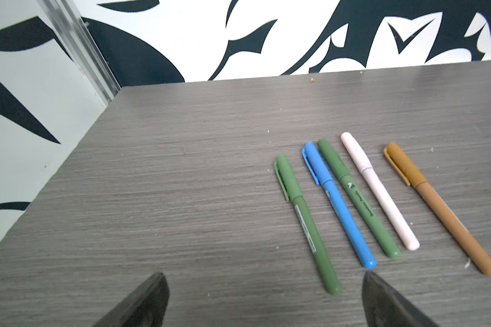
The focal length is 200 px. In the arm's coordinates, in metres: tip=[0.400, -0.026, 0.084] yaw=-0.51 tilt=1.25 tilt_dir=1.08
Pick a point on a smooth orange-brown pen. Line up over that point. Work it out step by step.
Smooth orange-brown pen: pixel (398, 159)
Spot straight below the gripper: (266, 320)
Gap right in the image ≈ 0.153 m
Gap up in the image ≈ 0.135 m
Image right, in the arm's axes = (cos(yaw), sin(yaw)) = (cos(-0.51), sin(-0.51)) = (0.873, -0.488)
Image up, in the arm's axes = (-sin(yaw), cos(yaw)) = (0.488, 0.873)
Move = gap right * image right + gap up * image up = 0.153 * (0.873, -0.488) + 0.135 * (0.488, 0.873) = (0.199, 0.043) m
Goal = tip + move = (0.400, -0.026) + (0.199, 0.043) = (0.599, 0.017) m
Distance to move = sqrt(0.199^2 + 0.043^2) = 0.204 m
Lined up already (within 0.02 m)? 0.204 >= 0.02, so no
